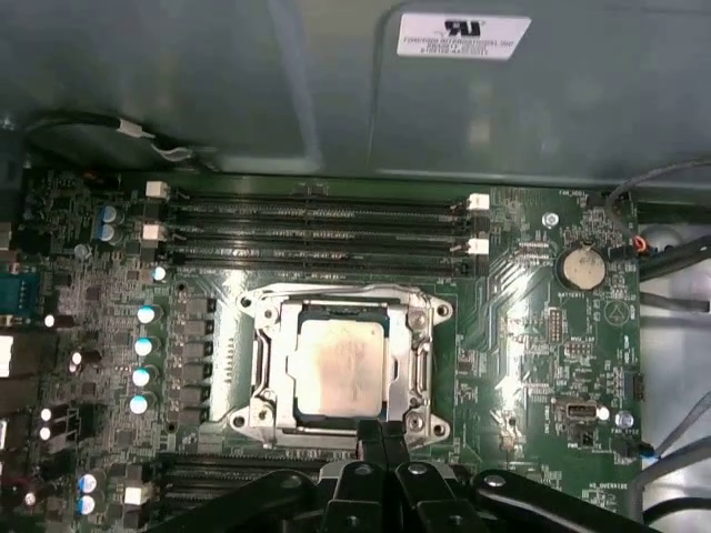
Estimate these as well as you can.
(1) closer to camera: the point at (x=261, y=426) or the point at (x=280, y=88)?
Solution: The point at (x=280, y=88).
(2) Which would the camera see as farther away: the green circuit board at (x=522, y=289) or the point at (x=263, y=73)?
Solution: The green circuit board at (x=522, y=289).
(3) Range to the point at (x=653, y=493) (meters)?
Solution: 0.215 m.
(4) Which one is less deep in the scene, the point at (x=326, y=485) or the point at (x=572, y=287)?
Solution: The point at (x=326, y=485).
(5) Quick sanity check: the point at (x=176, y=502) more than 0.3 m out from the camera? Answer yes or no.
Solution: No.
(6) How far would I have to move to get from the point at (x=572, y=287) to the green circuit board at (x=522, y=289) in a straight line (meters)?
Solution: 0.023 m.
